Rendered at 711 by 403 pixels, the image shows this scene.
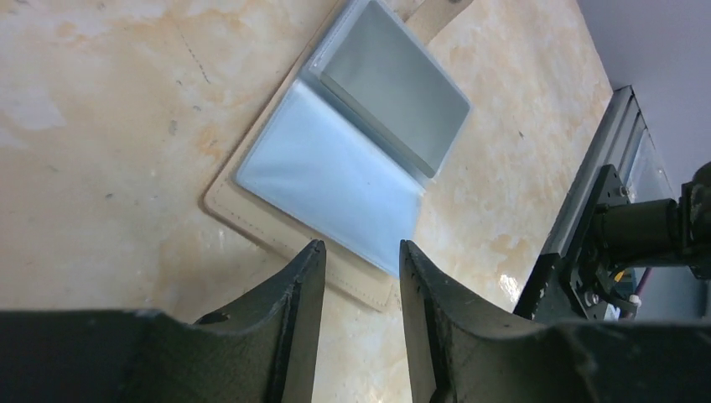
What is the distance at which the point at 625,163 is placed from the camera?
18.76 inches

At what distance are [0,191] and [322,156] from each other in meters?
0.112

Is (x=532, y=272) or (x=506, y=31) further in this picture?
(x=506, y=31)

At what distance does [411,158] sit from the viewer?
19.9cm

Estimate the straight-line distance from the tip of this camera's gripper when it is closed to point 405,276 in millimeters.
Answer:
28

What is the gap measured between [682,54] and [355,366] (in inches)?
24.31

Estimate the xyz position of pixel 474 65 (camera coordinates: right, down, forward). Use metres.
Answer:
(0.090, -0.108, 0.287)

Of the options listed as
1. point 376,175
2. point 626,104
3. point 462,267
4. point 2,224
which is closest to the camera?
point 2,224

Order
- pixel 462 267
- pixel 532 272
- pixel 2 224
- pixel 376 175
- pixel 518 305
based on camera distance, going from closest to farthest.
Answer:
pixel 2 224 → pixel 376 175 → pixel 462 267 → pixel 518 305 → pixel 532 272

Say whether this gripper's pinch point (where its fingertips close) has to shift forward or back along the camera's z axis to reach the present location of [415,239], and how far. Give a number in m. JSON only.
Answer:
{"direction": "forward", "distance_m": 0.066}

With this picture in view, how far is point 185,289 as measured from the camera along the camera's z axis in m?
0.136

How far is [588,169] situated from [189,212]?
1.354ft

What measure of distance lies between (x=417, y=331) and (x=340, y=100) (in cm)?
11.8

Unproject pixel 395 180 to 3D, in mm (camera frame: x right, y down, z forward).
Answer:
(18, -12, 196)

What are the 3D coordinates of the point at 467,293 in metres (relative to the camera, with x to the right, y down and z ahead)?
(0.027, 0.023, 0.092)

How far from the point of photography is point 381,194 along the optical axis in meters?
0.189

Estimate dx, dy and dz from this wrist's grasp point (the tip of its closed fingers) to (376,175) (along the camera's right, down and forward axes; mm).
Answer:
(8, -33, 40)

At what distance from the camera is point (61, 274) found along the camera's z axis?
115mm

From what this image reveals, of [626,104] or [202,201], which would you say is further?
[626,104]

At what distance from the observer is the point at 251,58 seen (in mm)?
168

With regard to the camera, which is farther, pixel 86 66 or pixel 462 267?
pixel 462 267

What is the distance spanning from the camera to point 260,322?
66mm

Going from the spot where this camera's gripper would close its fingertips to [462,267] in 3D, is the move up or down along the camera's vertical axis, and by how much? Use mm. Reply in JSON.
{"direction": "down", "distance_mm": 24}

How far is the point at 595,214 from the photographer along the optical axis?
35.9 centimetres

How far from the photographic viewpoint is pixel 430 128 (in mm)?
207

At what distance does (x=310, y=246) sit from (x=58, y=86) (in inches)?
4.00

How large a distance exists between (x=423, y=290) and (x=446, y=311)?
0.015 meters
